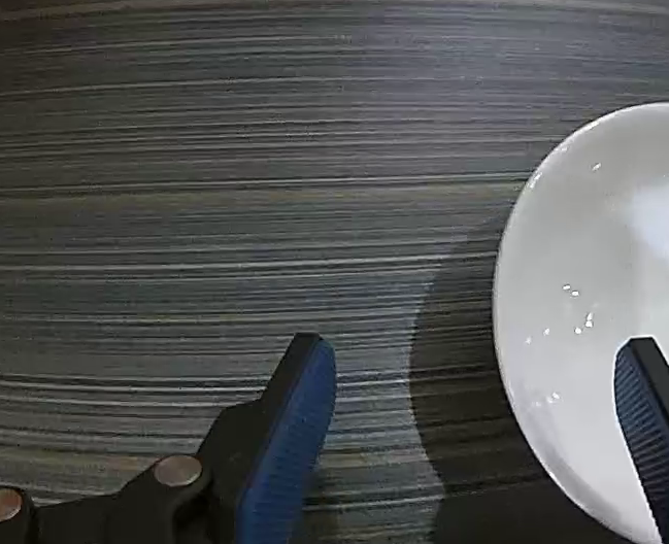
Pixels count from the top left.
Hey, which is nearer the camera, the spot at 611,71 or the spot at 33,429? The spot at 611,71 and the spot at 33,429 differ in depth, and the closer of them is the spot at 33,429.
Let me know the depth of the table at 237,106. In this image, the depth of the table at 237,106 is roughly 19.9 cm.
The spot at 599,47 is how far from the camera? The estimated depth of the spot at 599,47 from the camera is 20.8 cm.
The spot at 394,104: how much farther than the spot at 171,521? With the spot at 171,521 set to zero depth, the spot at 394,104 sits at 12.4 cm.
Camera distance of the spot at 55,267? The distance between the lens and the spot at 55,267 is 18.3 cm.
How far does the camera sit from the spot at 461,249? The distance between the lens and the spot at 461,249 is 18.6 cm.
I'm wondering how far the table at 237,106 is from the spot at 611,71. The real-world distance between the spot at 611,71 and the table at 237,106 is approximately 13.4 cm.
